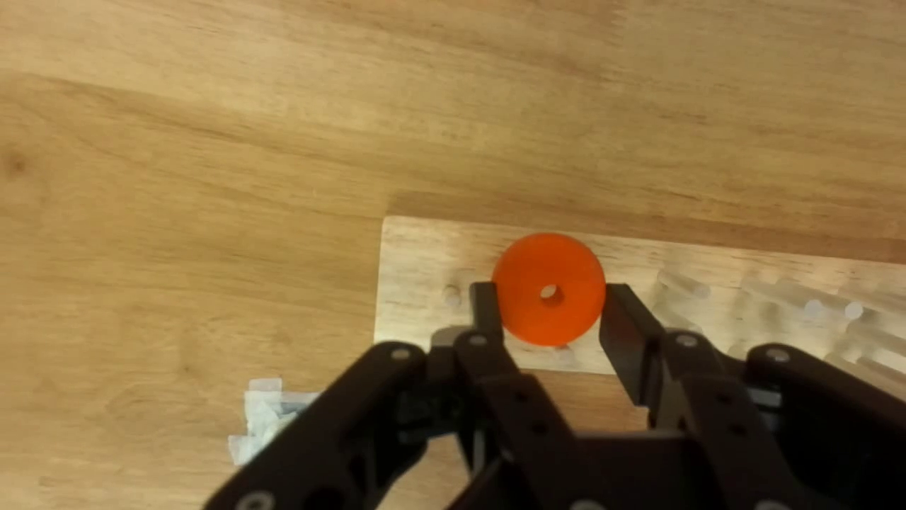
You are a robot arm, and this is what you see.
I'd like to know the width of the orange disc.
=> roughly 36 mm
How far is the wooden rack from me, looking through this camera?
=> roughly 187 mm
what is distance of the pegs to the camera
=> roughly 191 mm
